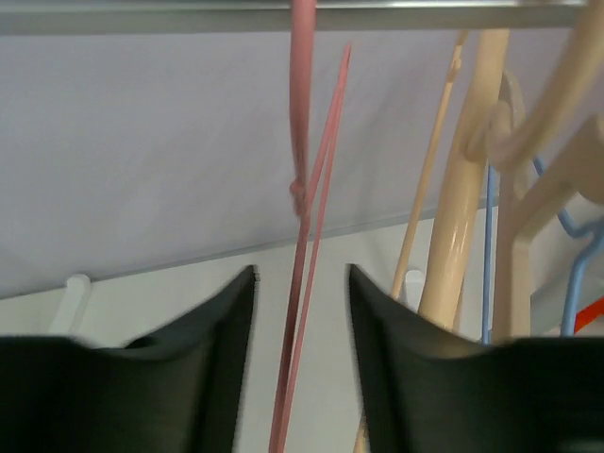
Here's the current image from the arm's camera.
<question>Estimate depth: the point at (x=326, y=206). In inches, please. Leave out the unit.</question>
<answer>23.1</answer>
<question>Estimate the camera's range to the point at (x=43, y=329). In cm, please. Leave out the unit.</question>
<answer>55.3</answer>
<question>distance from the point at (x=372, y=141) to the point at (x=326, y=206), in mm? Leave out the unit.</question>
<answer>136</answer>
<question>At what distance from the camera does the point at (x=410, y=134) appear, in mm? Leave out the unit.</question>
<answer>503</answer>
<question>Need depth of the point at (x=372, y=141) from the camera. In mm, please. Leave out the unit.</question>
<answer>496</answer>
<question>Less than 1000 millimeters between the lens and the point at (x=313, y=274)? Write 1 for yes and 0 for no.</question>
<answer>1</answer>
